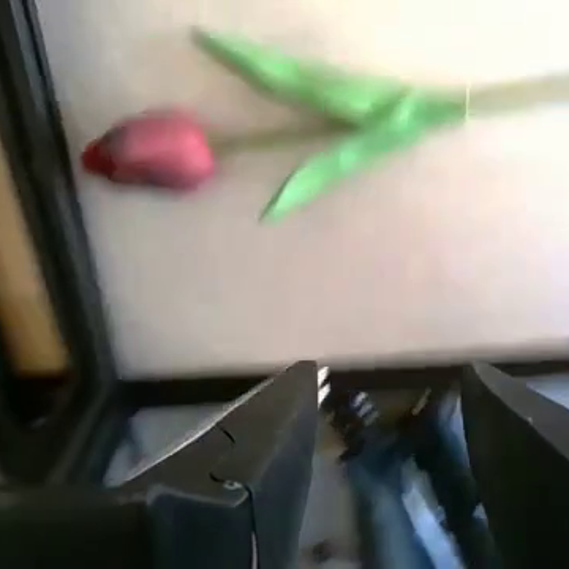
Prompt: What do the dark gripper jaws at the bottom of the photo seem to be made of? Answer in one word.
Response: Plastic

Prompt: Please tell me how long the dark red tulip at pixel <155, 150> is. Round it.
Response: 2 inches.

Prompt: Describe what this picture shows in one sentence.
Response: A slightly blurry view past dark gripper jaws shows a pinkish-red tulip with green leaves lying on a pale surface with a black edge.

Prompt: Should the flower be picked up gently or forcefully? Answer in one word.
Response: Gently

